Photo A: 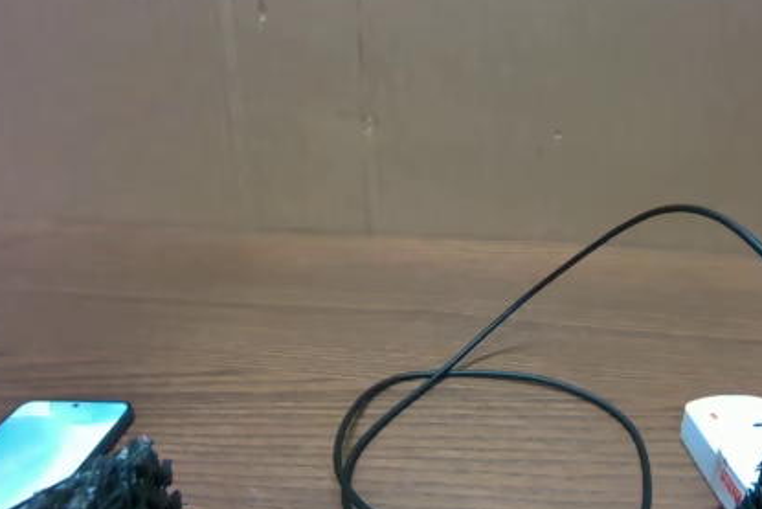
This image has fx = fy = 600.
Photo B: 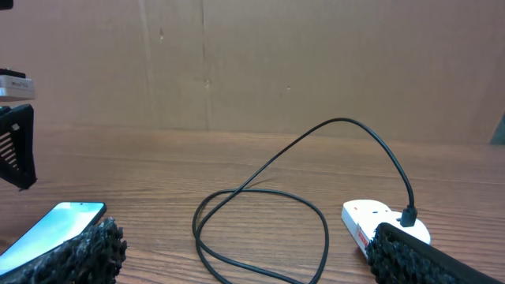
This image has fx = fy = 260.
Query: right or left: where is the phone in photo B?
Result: Left.
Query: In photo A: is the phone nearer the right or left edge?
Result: Left.
